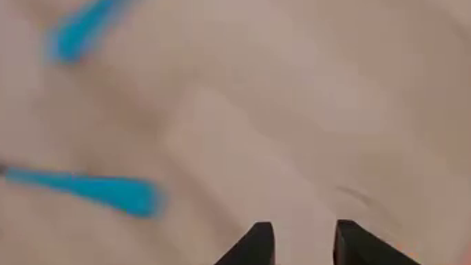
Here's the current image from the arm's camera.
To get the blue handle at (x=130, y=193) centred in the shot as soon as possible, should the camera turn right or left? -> left
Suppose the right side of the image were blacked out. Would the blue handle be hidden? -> no
